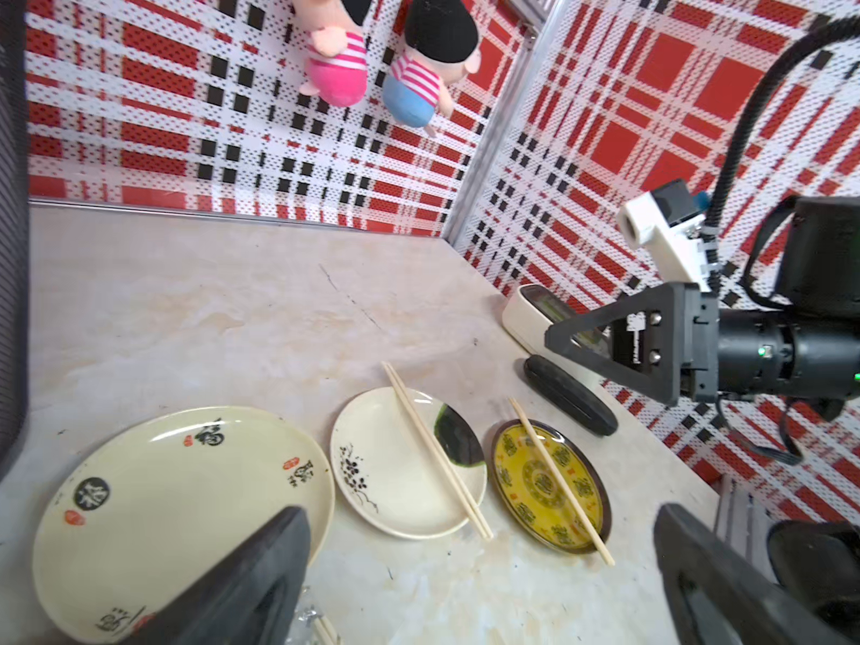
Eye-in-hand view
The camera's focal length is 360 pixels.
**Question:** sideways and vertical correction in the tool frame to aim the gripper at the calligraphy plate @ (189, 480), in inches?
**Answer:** It's 7.9 inches to the left and 4.7 inches down.

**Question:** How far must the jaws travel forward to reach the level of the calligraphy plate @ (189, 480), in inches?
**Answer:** 4.5 inches in the pointing direction.

